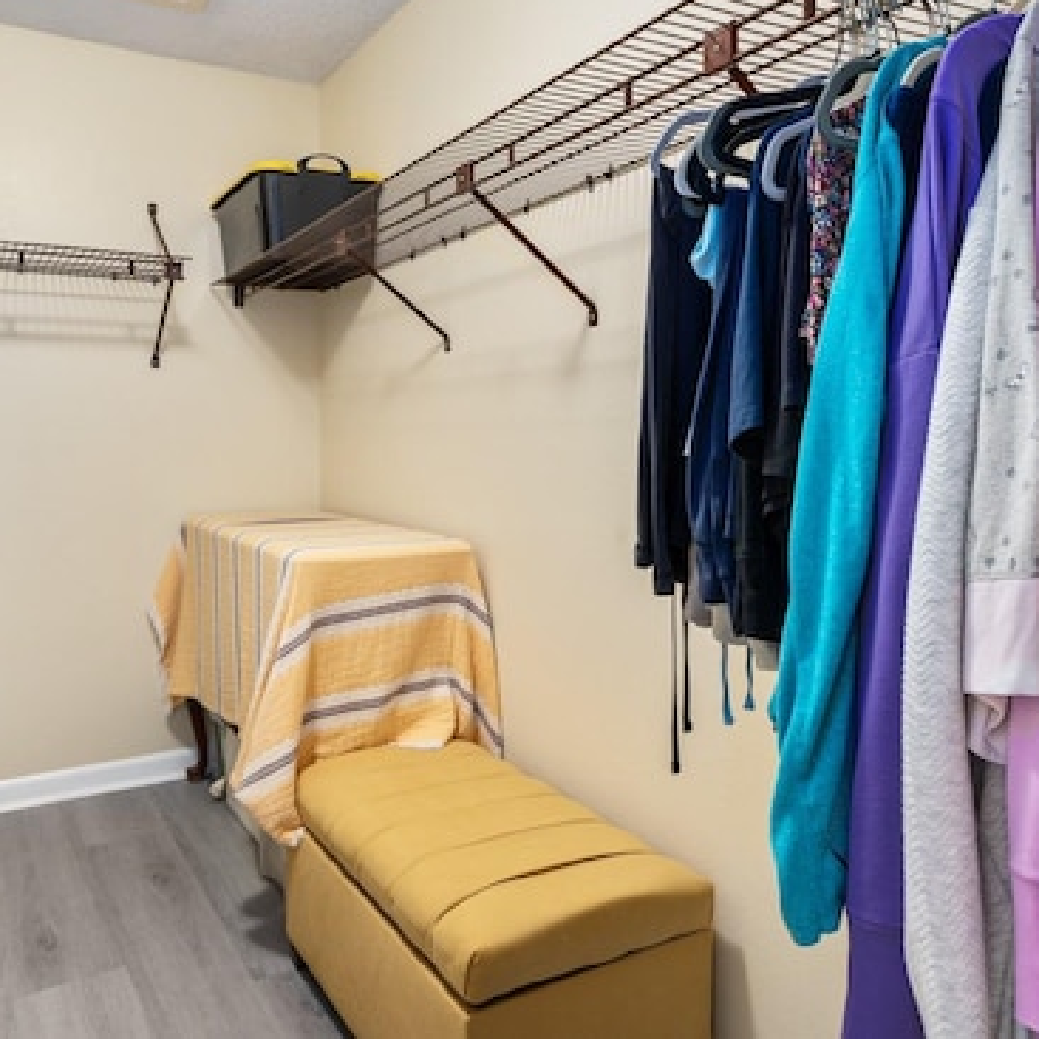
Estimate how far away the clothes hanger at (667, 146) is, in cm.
101.2
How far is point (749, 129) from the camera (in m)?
0.96
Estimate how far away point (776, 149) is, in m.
0.90
